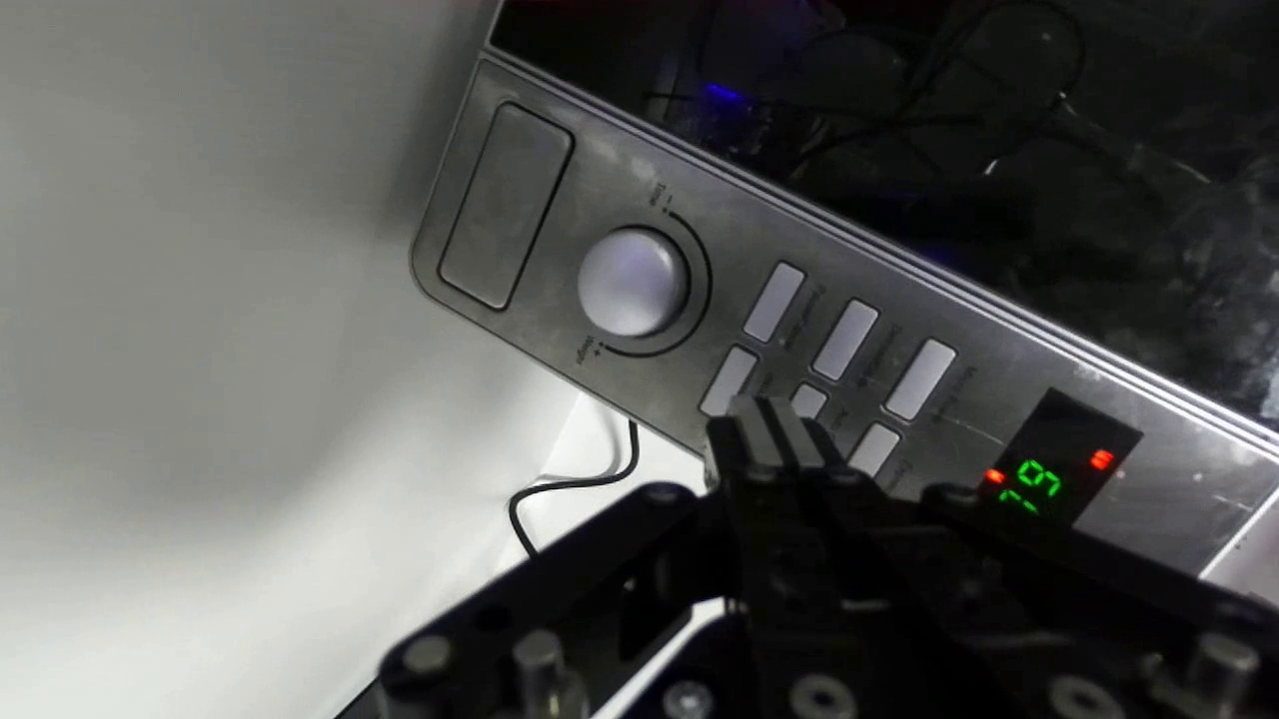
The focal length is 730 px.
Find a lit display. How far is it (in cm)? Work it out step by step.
Location: (1060, 458)
Edges: (1018, 431), (1098, 491)
Size in pixels = sqrt((1098 - 1018)**2 + (491 - 431)**2) = 100 px
True size ~ 2.4 cm
Distance = focal length * true size / size in pixels = 730 * 2.4 / 100 = 17.5 cm
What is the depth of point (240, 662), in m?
0.324
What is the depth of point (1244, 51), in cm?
16.0
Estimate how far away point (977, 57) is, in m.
0.178
